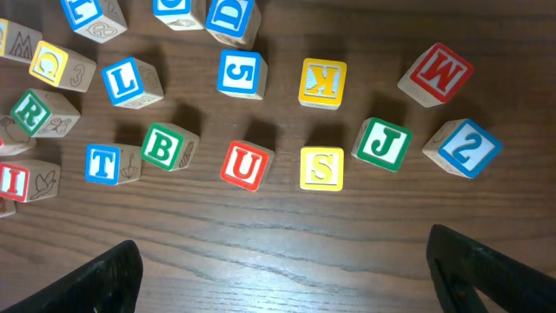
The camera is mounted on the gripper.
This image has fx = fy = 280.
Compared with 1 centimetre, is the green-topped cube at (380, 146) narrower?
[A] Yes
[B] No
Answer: B
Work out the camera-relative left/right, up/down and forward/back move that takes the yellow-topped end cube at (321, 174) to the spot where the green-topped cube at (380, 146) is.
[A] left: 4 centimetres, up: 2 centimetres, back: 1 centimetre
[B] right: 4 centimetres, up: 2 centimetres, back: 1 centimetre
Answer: B
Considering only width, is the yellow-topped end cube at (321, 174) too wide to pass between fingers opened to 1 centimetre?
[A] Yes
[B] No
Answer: A
